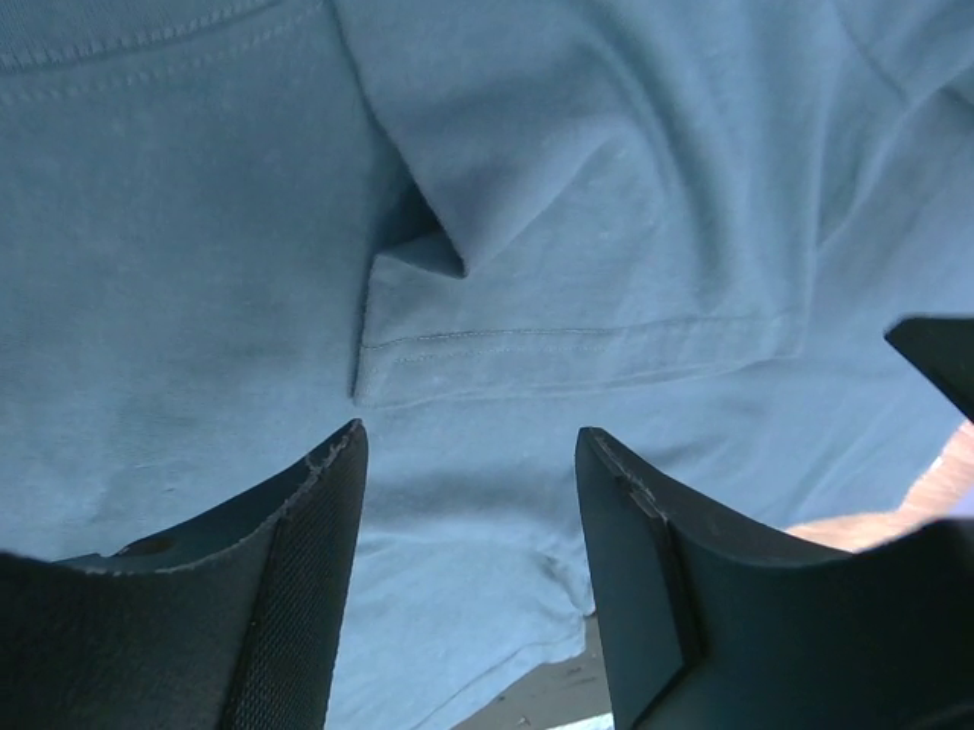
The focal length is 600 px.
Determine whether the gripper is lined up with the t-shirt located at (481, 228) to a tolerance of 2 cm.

No.

